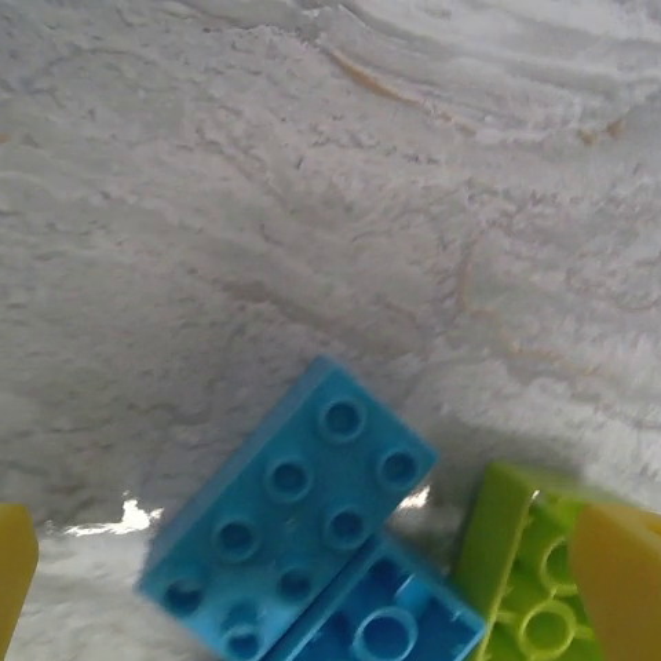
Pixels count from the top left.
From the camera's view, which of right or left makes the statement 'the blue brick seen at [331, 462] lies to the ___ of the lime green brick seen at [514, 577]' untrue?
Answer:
right
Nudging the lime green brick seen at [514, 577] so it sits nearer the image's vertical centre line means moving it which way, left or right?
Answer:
left
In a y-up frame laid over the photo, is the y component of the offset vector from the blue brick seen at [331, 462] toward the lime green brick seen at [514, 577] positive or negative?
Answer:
negative
